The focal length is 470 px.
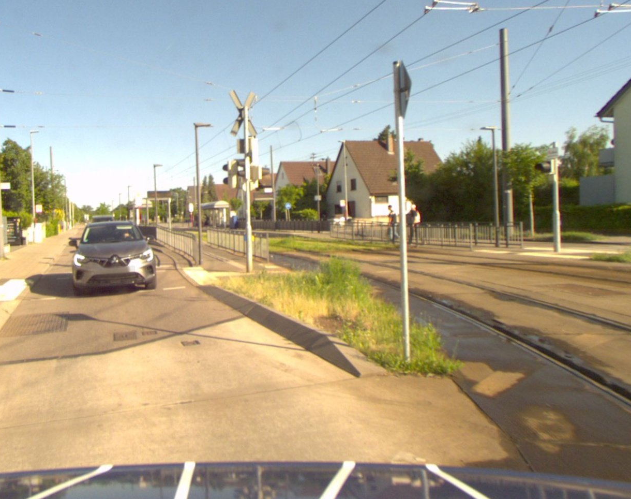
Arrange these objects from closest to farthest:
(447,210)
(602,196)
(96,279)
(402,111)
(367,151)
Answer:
(402,111)
(96,279)
(602,196)
(447,210)
(367,151)

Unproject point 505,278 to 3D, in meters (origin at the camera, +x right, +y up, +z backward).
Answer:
(3.93, -0.61, -12.10)

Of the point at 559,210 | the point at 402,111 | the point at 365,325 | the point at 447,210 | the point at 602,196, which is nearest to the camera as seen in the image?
the point at 402,111

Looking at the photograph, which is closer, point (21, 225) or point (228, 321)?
point (228, 321)

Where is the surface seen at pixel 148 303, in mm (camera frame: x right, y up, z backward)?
(-3425, -1107, -9062)

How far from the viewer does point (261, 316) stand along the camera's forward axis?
7.24 metres

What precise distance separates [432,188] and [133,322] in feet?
109

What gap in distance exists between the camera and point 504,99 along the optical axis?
2770 centimetres

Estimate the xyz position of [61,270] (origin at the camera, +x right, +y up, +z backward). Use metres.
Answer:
(-9.14, -0.80, -15.25)

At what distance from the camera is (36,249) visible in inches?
981

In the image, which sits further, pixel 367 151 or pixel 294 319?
pixel 367 151

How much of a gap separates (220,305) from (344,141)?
50698 mm

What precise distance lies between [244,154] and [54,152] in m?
48.9

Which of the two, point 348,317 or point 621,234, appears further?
point 621,234

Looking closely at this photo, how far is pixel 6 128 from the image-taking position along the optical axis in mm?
16727

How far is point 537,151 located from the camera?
25.6 meters

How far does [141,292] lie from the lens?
10.3 meters

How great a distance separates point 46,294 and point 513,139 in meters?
24.9

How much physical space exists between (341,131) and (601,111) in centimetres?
1731

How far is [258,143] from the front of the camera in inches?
504

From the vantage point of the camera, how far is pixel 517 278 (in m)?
12.0

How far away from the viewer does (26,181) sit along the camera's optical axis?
37320mm

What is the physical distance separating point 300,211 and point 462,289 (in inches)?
1864
